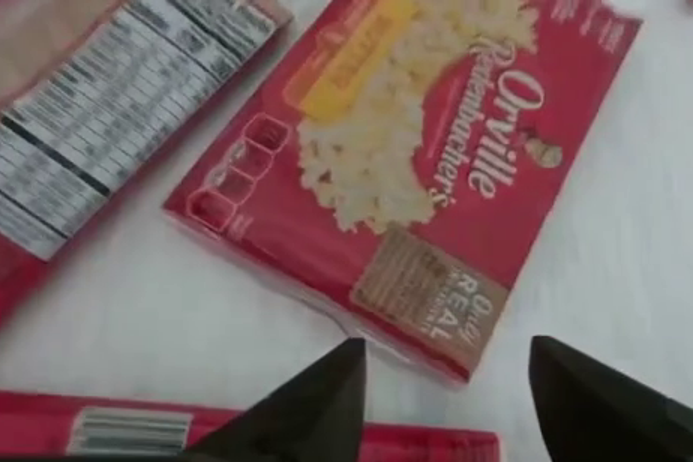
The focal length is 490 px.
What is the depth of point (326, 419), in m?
0.070
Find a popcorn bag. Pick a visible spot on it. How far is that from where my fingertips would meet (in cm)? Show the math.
Where the fingertips would meet: at (446, 354), depth ≈ 10.9 cm
Popcorn bag: at (375, 180), depth ≈ 15.3 cm
Ahead = object depth − fingertip depth = 15.3 − 10.9 = 4.4 cm
Right of the fingertips ≈ -1.8 cm
Down from the fingertips ≈ -4.7 cm
Total distance = √(ahead² + right² + down²) = √(4.4² + (-1.8)² + (-4.7)²) = 6.7 cm
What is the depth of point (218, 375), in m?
0.137
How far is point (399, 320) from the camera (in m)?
0.143
